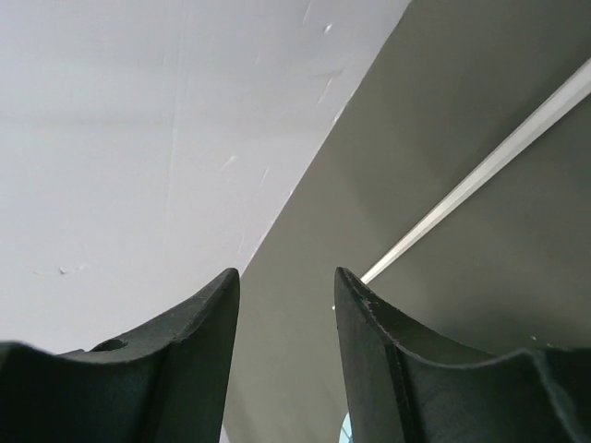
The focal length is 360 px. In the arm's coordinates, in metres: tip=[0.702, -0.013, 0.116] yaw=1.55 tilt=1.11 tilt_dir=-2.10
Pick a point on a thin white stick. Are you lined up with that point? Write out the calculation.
Thin white stick: at (575, 88)
Where the gripper would land if lowered vertically: (423, 232)
Error right in the image ≈ 0.051 m
Error up in the image ≈ 0.074 m
Image right, in the arm's axes = (cos(yaw), sin(yaw)) = (cos(1.55), sin(1.55)) = (0.021, 1.000)
Image up, in the arm's axes = (-sin(yaw), cos(yaw)) = (-1.000, 0.021)
Move = error right * image right + error up * image up = 0.051 * (0.021, 1.000) + 0.074 * (-1.000, 0.021) = (-0.073, 0.053) m
Goal = tip + move = (0.702, -0.013) + (-0.073, 0.053) = (0.629, 0.040) m
Distance to move = sqrt((-0.073)^2 + 0.053^2) = 0.090 m
Lined up (within 0.02 m)? 0.090 >= 0.02, so no
